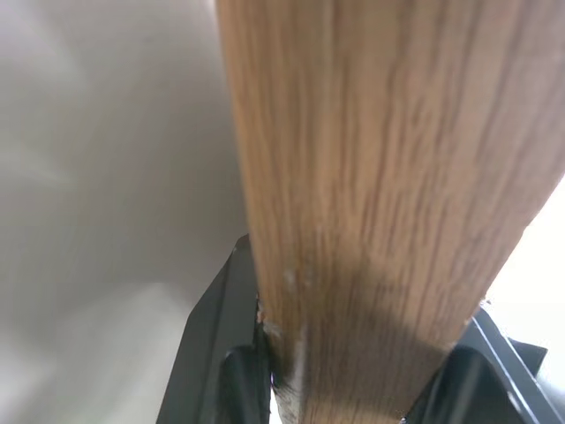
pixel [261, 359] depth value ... 2.4 inches.
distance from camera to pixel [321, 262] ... 2.0 inches.
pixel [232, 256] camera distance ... 3.0 inches.
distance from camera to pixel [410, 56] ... 1.4 inches.
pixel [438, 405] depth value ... 2.4 inches.
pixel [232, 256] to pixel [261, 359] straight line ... 0.9 inches.
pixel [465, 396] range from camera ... 2.3 inches.
